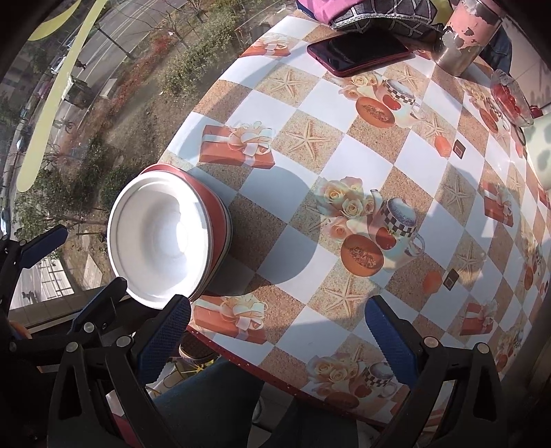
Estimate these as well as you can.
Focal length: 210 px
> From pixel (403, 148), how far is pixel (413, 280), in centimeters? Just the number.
15.3
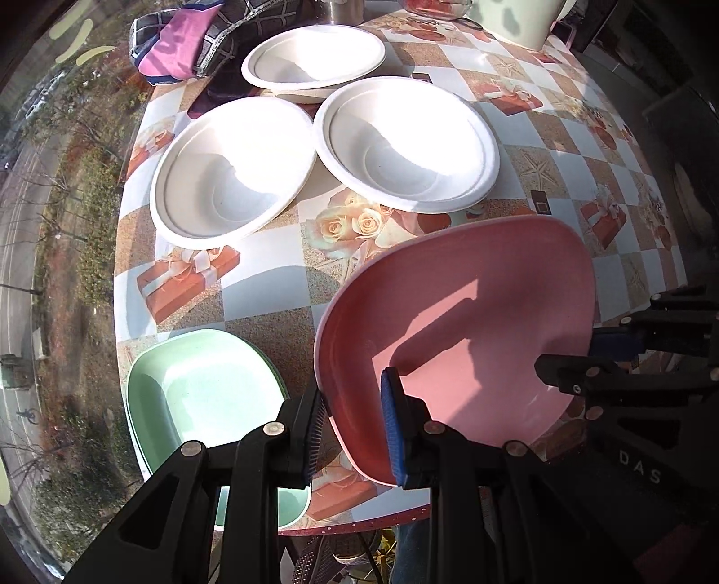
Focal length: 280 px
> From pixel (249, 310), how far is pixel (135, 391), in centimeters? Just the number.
11.0
